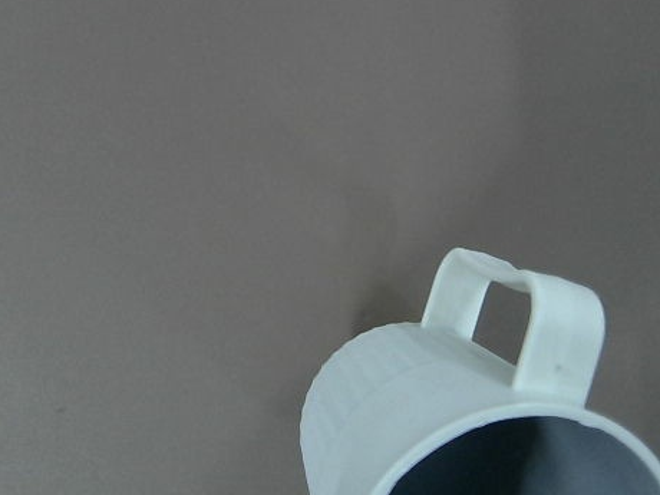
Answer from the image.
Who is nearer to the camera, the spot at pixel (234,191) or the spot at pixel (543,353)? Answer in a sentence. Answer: It's the spot at pixel (543,353).
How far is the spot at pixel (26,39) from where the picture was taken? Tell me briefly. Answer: About 9.1 in from the camera.
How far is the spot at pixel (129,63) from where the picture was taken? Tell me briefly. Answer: 9.3 in, roughly.
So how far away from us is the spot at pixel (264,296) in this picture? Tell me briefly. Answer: 10.2 in from the camera.
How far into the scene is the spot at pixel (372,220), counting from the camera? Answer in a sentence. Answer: I'd estimate 10.1 in.
